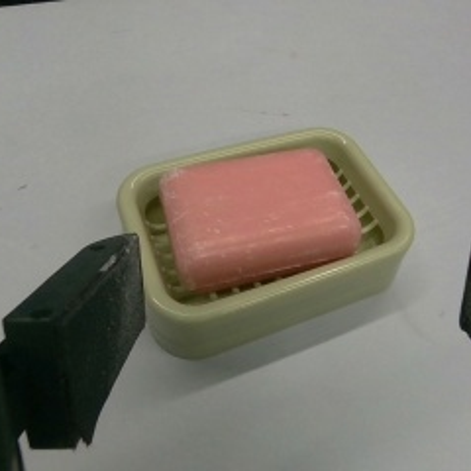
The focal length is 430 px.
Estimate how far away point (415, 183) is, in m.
0.251
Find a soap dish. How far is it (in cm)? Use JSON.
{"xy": [201, 324], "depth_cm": 16.0}
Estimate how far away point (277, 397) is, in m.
0.174
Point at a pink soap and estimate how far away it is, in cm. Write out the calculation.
Location: (261, 220)
Edge pixels: (168, 235), (347, 197)
Size in pixels = √((347 - 168)² + (235 - 197)²) = 183 px
Actual size ≈ 7.5 cm
Distance = focal length · actual size / size in pixels = 430 · 7.5 / 183 = 17.6 cm
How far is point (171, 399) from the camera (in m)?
0.170
